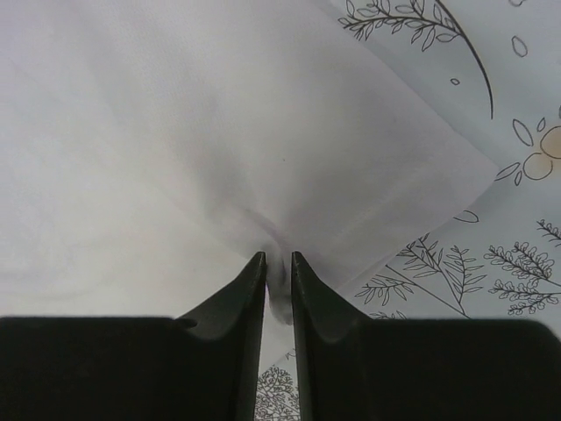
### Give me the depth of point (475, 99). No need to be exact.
116 mm.

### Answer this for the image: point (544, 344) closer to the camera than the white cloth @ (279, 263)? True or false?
True.

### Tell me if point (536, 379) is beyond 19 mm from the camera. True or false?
True.

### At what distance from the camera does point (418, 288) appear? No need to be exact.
152 mm.

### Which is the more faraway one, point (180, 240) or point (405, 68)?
Point (180, 240).

